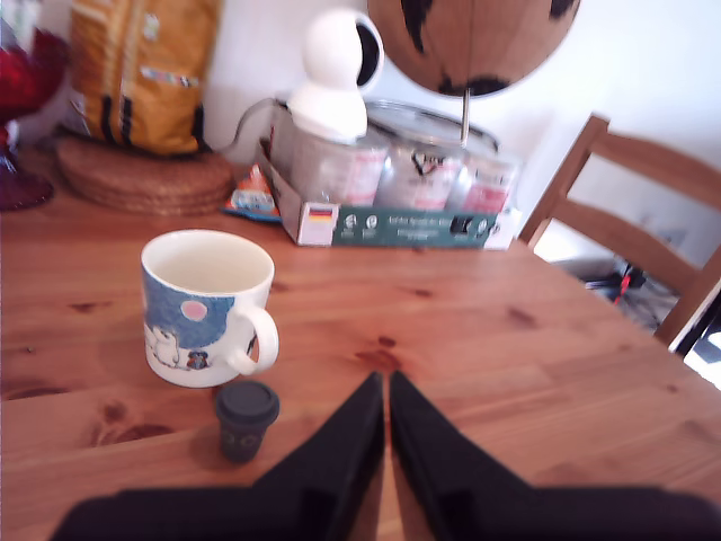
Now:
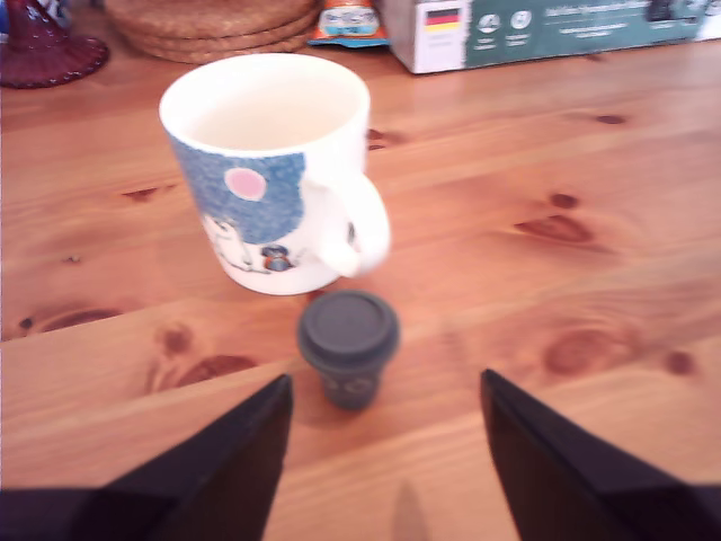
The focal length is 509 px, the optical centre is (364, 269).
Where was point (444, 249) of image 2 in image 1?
[308, 366]
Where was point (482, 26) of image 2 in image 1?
[346, 221]
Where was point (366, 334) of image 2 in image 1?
[259, 405]
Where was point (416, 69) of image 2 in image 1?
[299, 242]
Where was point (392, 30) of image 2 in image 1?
[284, 212]
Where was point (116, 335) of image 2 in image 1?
[67, 406]
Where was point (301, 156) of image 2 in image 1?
[233, 298]
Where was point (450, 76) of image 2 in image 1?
[321, 249]
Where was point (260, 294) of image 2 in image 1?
[177, 386]
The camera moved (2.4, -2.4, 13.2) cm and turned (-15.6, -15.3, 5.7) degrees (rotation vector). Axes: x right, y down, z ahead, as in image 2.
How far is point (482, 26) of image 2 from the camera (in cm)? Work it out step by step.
In image 1: (346, 221)
Lens distortion: small
Corrected for the turn = (346, 221) rotated by (15.6, 15.3, -5.7) degrees = (476, 65)
Shift in y = 65 - 26 = 39 px
Pixels from centre = 65 - 269 = -204 px
Depth = (focal length · move down - pixels from centre · move ahead) / shift = (509 · (-2.4) - (-204) · 13.2) / 39 = (-1221.6 - (-2692.8)) / 39 = 1471.2 / 39 = 37.7 cm
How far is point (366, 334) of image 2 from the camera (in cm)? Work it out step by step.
In image 1: (259, 405)
Lens distortion: small
Corrected for the turn = (259, 405) rotated by (15.6, 15.3, -5.7) degrees = (405, 264)
Shift in y = 264 - 334 = -70 px
Pixels from centre = 264 - 269 = -5 px
Depth = (focal length · move down - pixels from centre · move ahead) / shift = (509 · (-2.4) - (-5) · 13.2) / (-70) = (-1221.6 - (-66)) / (-70) = -1155.6 / (-70) = 16.5 cm
